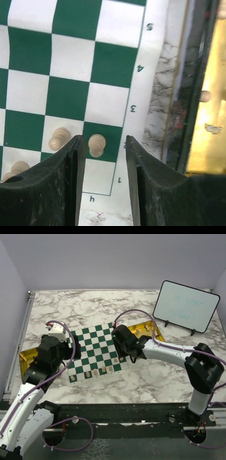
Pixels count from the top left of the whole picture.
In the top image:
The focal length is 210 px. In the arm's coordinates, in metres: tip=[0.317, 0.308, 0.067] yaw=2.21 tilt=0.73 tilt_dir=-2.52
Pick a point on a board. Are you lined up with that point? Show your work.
Board: at (29, 56)
Where the gripper would land, going straight down: (106, 127)
Offset right in the picture ≈ -0.067 m
Offset up in the picture ≈ 0.065 m
Picture right, in the arm's axes = (cos(yaw), sin(yaw)) = (cos(2.21), sin(2.21)) = (-0.597, 0.803)
Picture up, in the arm's axes = (-sin(yaw), cos(yaw)) = (-0.803, -0.597)
Move = offset right * picture right + offset up * picture up = -0.067 * (-0.597, 0.803) + 0.065 * (-0.803, -0.597) = (-0.012, -0.093) m
Target = tip + move = (0.317, 0.308) + (-0.012, -0.093) = (0.305, 0.215) m
Distance to move = sqrt((-0.012)^2 + (-0.093)^2) = 0.094 m
Lined up (within 0.02 m)? 0.094 >= 0.02, so no
